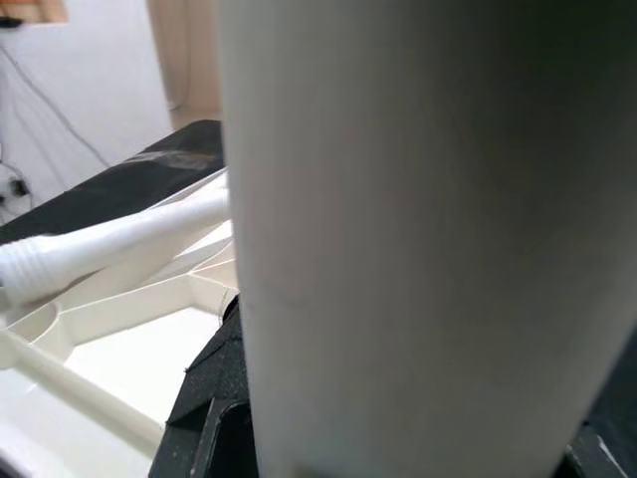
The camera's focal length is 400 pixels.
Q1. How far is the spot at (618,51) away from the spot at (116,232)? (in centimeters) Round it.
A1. 34 centimeters

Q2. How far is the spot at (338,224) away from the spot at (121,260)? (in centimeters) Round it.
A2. 32 centimeters

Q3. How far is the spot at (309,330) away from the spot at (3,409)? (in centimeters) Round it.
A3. 29 centimeters

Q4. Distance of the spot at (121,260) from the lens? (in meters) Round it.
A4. 0.32 meters

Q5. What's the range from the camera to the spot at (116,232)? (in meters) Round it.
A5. 0.32 meters

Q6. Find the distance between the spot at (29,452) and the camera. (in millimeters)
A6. 224 millimeters

